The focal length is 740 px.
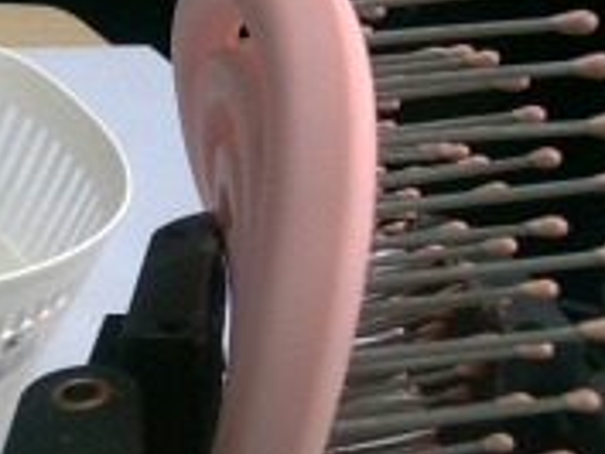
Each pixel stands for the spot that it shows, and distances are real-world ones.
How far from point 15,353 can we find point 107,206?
61 millimetres

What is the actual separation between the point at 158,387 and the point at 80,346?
263 mm

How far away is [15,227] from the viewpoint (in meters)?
0.30

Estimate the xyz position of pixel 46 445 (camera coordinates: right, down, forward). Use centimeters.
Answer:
(-2.2, 1.9, 6.3)

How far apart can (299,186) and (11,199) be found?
0.27 meters

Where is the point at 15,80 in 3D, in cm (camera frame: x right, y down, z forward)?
(-11.2, -5.7, 28.1)

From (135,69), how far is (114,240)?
0.774 feet

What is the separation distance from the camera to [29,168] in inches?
11.48

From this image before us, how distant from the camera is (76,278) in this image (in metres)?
0.22

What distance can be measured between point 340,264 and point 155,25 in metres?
1.56

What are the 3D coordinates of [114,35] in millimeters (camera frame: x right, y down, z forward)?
(-404, -410, 1564)

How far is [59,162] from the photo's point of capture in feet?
0.93

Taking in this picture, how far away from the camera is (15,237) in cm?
30.0

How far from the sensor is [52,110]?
282 millimetres

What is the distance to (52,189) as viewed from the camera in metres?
0.29

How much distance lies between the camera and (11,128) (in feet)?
0.95

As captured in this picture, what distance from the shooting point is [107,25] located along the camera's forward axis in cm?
156.0
